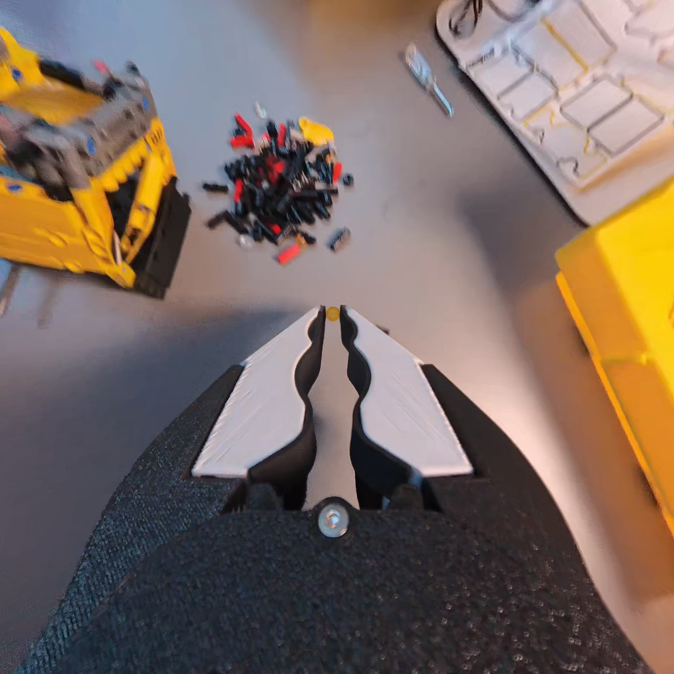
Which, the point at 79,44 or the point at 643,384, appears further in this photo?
the point at 79,44

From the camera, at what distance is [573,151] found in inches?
7.70

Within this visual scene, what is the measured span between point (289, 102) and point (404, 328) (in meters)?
0.188

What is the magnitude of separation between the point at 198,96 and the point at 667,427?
343mm

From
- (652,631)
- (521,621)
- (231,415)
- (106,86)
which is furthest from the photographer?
(652,631)

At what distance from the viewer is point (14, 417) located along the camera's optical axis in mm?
164

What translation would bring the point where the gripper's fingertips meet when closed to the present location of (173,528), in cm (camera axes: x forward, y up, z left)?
(-9.9, -5.1, 3.1)

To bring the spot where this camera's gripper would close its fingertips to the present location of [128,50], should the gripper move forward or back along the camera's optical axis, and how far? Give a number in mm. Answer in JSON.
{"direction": "forward", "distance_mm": 62}

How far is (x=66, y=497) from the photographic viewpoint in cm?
15.6

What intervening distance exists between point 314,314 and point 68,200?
0.353 feet

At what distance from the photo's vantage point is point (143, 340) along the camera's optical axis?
0.175 metres

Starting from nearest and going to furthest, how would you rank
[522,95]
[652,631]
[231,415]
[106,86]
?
[231,415], [106,86], [652,631], [522,95]

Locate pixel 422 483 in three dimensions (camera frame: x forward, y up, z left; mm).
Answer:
(62, -32, -19)

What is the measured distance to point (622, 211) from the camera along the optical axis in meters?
0.126

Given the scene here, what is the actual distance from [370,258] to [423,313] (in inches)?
1.99

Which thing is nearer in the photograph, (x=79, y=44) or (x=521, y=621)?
(x=521, y=621)

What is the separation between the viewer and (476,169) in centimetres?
20.2

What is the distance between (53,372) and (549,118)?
1.204 feet

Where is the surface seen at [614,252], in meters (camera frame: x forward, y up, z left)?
(0.134, 0.040, -0.132)

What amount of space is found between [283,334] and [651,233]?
0.205 m

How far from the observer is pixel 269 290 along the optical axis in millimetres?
183

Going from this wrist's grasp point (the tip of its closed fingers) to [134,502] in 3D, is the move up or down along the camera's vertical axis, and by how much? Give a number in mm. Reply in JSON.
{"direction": "down", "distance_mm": 48}

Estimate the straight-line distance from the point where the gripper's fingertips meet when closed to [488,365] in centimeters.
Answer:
10.2

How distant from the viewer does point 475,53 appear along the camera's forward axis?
21.4 cm

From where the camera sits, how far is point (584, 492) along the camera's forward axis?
6.39 inches

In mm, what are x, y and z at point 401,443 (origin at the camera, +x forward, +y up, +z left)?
(70, -26, -16)

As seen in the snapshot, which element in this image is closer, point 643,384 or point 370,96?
point 643,384
